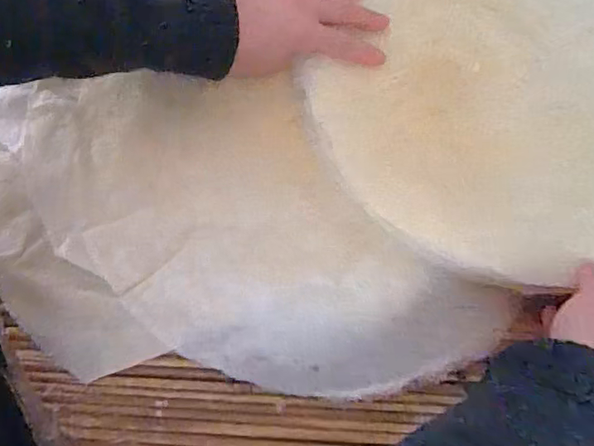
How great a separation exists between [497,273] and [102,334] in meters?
0.292

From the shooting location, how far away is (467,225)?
0.427 metres

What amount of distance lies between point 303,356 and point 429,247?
125 millimetres

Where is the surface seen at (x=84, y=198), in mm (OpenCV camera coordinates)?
(-166, -18, 385)

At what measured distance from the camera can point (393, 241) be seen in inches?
16.64

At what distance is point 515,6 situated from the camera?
1.561 ft

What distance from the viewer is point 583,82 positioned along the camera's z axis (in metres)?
0.473

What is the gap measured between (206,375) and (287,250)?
4.29 inches

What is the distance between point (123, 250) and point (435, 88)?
28.6cm

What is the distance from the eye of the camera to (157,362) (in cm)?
38.5

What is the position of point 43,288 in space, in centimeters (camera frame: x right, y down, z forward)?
(-19.2, 5.0, 37.4)

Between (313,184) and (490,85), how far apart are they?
6.78 inches

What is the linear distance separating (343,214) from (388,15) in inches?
6.97

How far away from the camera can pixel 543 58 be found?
18.58 inches

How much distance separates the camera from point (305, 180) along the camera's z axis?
16.50 inches

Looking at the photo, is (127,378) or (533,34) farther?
(533,34)

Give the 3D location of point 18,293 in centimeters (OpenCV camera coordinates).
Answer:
(-21.0, 5.4, 37.1)

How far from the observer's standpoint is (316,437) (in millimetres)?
402

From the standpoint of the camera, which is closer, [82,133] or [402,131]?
[82,133]

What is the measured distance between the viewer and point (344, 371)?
405 mm

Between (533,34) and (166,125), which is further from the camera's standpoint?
(533,34)
